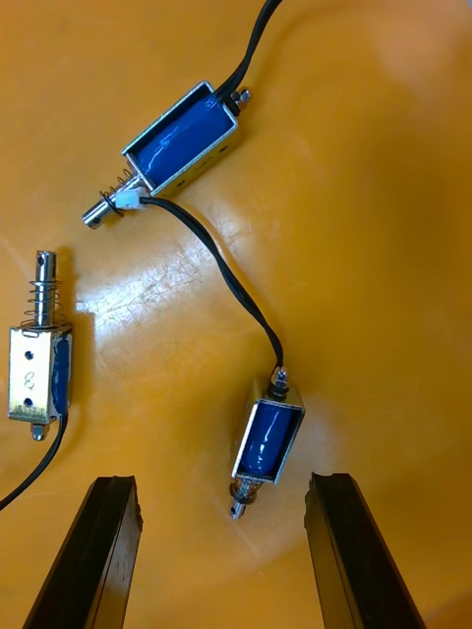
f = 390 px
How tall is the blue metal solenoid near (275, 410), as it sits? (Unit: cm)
1.6 centimetres.
